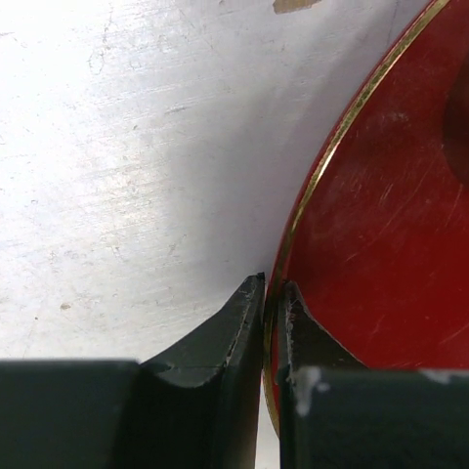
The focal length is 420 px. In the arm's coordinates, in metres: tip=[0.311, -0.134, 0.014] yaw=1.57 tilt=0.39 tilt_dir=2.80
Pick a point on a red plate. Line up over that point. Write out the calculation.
Red plate: at (407, 263)
Going straight down, the gripper lands at: (270, 282)
Gap right in the image ≈ 0.049 m
Gap up in the image ≈ 0.006 m
Image right, in the arm's axes = (cos(yaw), sin(yaw)) = (cos(1.57), sin(1.57)) = (0.001, 1.000)
Image up, in the arm's axes = (-sin(yaw), cos(yaw)) = (-1.000, 0.001)
Move = gap right × image right + gap up × image up = 0.049 × (0.001, 1.000) + 0.006 × (-1.000, 0.001) = (-0.006, 0.049) m
Goal = tip + move = (0.311, -0.134) + (-0.006, 0.049) = (0.305, -0.085) m
Distance to move = √((-0.006)² + 0.049²) = 0.049 m
Lined up to begin with (within 0.02 m)? 0.049 ≥ 0.02, so no
